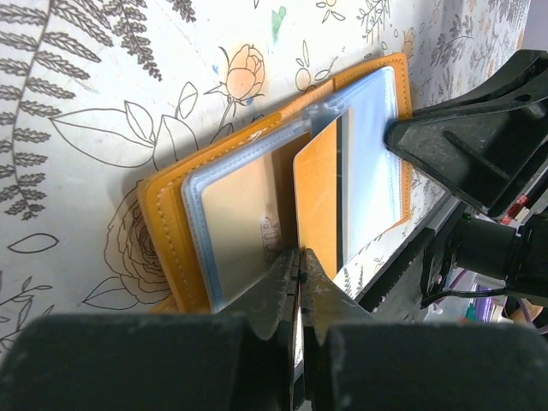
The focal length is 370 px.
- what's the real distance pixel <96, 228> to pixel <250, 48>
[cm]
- Approximately 7.2 cm.
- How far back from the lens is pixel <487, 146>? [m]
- Around 0.201 m.
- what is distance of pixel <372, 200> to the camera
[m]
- The camera is 0.202 m from pixel <372, 200>.
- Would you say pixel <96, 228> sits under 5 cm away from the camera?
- No.
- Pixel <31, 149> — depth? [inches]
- Somewhere near 3.2 in.
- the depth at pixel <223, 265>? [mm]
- It's about 124 mm away.
